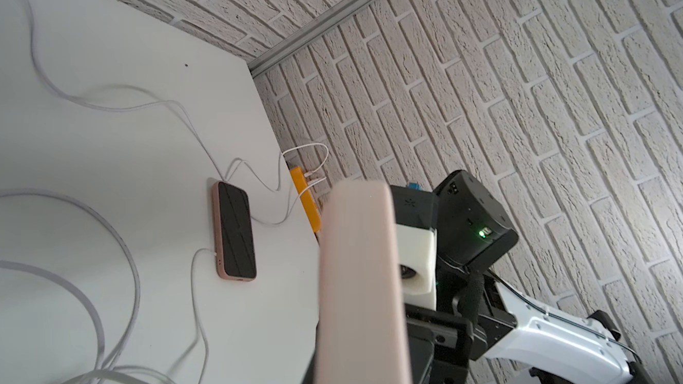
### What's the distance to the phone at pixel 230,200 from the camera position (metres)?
Estimated at 0.556 m.

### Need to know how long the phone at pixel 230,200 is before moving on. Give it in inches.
5.7 in.

